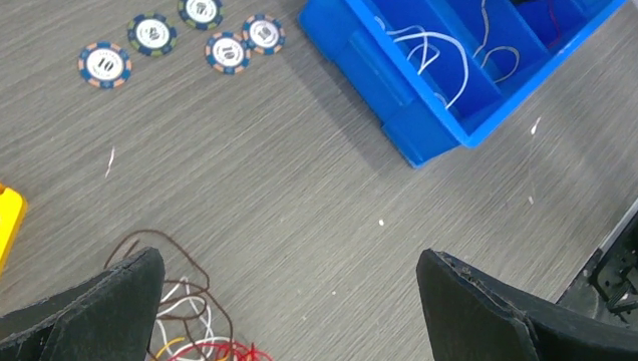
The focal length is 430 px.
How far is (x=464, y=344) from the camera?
0.11 m

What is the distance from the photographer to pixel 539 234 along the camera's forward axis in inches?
18.58

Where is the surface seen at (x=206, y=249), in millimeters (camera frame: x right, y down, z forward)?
(-93, 56, 349)

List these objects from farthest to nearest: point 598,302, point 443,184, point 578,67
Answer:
point 578,67 → point 598,302 → point 443,184

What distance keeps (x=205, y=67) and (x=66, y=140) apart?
0.425ft

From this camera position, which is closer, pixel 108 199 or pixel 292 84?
pixel 108 199

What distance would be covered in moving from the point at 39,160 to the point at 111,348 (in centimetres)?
28.0

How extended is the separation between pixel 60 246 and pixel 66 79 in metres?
0.13

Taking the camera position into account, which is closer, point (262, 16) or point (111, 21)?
point (111, 21)

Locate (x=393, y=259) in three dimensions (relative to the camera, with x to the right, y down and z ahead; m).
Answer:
(0.070, 0.074, 0.405)

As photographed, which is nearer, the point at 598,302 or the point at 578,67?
the point at 598,302

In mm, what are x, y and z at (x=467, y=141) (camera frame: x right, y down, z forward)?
(121, -31, 358)

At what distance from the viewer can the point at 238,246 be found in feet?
1.18

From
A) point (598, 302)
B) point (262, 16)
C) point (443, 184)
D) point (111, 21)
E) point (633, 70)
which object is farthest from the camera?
point (633, 70)

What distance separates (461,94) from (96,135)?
0.34 metres

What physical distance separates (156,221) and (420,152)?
0.797 feet

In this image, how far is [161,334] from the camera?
322mm

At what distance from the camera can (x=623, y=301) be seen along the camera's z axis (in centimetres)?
47.9

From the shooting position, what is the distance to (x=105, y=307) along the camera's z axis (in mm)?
98

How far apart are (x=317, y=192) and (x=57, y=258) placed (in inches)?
8.47

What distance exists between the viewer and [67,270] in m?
0.31

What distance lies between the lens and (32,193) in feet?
1.04

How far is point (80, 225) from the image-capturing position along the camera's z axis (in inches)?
12.67
